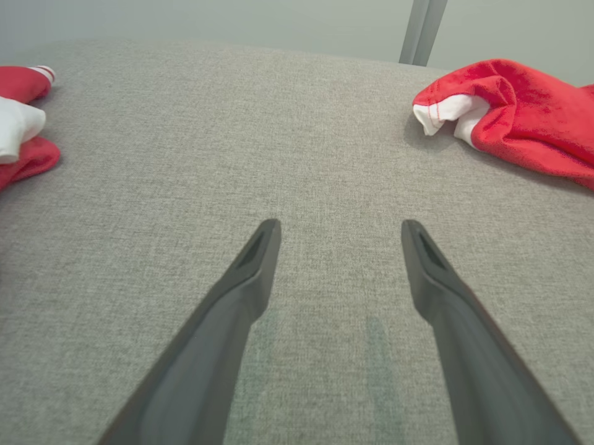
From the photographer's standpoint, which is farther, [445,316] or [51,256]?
[51,256]

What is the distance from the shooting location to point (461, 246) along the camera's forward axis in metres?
0.158

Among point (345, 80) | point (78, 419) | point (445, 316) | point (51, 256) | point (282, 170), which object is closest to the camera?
point (445, 316)

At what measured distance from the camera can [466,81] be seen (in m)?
0.205

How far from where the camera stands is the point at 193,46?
341 mm

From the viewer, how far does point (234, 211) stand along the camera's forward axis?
0.171 m

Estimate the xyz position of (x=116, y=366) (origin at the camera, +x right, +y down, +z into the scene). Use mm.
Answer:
(-71, 57, 126)

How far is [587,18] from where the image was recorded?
1.712 feet

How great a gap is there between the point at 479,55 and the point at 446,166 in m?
0.603

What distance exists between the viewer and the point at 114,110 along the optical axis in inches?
9.23

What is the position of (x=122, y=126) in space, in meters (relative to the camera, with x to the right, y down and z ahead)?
(-0.122, -0.068, 0.220)

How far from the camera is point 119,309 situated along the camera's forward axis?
139mm

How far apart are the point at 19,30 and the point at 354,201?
0.885 m

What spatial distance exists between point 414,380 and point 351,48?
66.8 centimetres

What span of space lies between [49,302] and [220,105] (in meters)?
0.169

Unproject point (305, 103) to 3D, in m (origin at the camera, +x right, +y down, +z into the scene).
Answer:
(0.007, -0.099, 0.248)

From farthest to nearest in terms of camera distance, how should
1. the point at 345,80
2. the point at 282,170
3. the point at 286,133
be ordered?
the point at 345,80 > the point at 286,133 > the point at 282,170

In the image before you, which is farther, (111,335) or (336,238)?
(336,238)

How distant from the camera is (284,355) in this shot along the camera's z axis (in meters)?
0.128

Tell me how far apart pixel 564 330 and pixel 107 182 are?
25.6 centimetres

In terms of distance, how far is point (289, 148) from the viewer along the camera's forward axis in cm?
20.8

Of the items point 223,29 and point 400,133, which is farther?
point 223,29

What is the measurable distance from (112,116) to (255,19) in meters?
0.502
